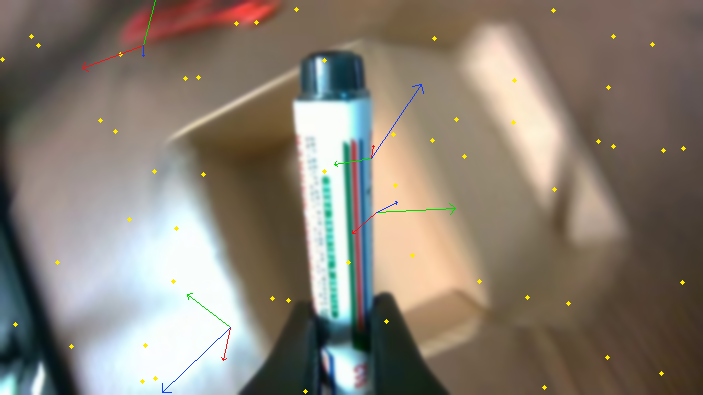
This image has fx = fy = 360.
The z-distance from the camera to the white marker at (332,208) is 71 millimetres.
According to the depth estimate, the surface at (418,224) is 309 millimetres from the camera.
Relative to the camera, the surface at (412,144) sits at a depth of 315 millimetres.
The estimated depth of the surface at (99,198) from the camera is 347 millimetres.
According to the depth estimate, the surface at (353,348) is 80 millimetres from the camera.
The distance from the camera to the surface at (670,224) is 286 millimetres.
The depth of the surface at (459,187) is 308 millimetres.
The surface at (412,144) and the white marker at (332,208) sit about 256 millimetres from each other.
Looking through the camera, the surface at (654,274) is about 285 millimetres away.
